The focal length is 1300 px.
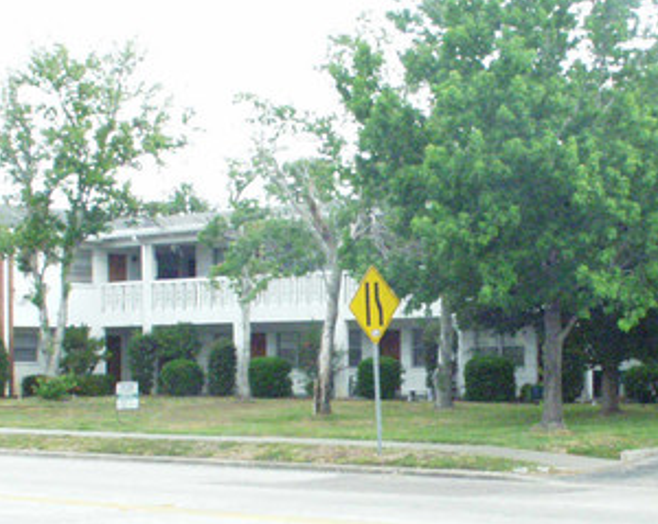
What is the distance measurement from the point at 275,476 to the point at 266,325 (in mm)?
26591

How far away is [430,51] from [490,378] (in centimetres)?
1584

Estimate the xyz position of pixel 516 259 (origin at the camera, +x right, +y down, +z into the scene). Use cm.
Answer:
(333, -5, 2303)

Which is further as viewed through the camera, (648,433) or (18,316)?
(18,316)

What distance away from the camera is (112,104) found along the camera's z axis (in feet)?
135

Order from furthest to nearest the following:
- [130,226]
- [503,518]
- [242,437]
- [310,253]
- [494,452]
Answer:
[130,226]
[310,253]
[242,437]
[494,452]
[503,518]

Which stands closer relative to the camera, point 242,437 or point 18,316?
point 242,437

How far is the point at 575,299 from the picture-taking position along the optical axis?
77.7ft

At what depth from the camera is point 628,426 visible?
25.8 m

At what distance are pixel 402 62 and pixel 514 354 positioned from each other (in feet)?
55.0

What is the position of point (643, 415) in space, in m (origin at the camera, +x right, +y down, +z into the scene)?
(7.33, 3.56, 29.69)

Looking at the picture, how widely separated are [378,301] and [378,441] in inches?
95.2

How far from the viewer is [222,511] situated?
14.6 m

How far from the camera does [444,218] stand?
881 inches

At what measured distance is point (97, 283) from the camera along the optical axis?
49726 mm

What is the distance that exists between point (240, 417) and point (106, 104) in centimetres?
1323

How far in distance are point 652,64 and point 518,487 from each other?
974cm

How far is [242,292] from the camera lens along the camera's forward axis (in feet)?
113

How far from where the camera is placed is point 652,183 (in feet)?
71.7

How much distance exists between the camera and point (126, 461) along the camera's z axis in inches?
936

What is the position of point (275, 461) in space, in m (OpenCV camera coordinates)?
(-0.91, 3.38, 22.00)

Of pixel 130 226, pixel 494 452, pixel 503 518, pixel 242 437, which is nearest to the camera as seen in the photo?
pixel 503 518

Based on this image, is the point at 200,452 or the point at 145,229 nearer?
the point at 200,452
